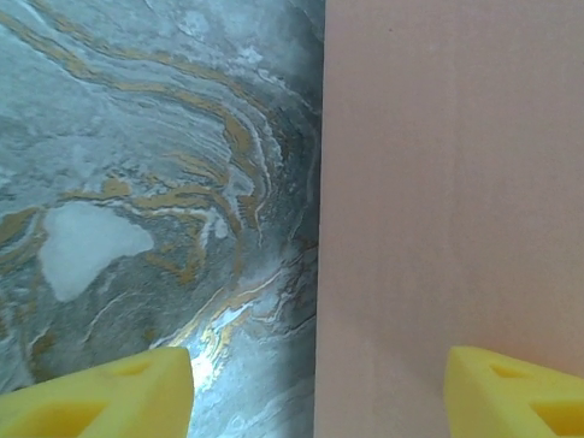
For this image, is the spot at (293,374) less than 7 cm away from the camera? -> No.
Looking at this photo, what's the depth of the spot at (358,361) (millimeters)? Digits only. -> 100
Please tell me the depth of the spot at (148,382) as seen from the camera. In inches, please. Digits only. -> 3.0
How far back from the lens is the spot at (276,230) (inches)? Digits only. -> 4.9
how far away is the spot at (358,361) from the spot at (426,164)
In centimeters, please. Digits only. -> 4.4
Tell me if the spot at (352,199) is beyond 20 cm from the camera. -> No.
